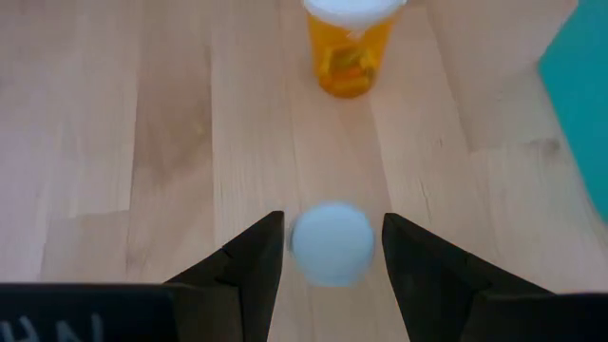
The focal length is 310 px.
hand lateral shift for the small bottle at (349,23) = 0.008 m right
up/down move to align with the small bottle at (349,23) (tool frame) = 0.071 m up
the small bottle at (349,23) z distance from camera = 0.129 m
